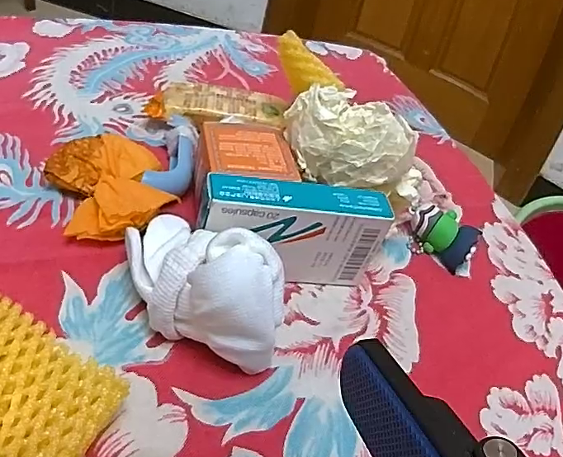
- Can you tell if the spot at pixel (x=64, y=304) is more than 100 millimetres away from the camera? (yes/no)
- yes
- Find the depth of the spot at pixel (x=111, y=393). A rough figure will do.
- approx. 17 centimetres
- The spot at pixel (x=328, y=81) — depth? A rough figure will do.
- approx. 28 centimetres
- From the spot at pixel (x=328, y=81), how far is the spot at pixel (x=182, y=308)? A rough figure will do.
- approx. 16 centimetres
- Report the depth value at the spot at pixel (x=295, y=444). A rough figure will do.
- approx. 20 centimetres
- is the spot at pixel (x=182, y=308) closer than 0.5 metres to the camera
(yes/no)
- yes
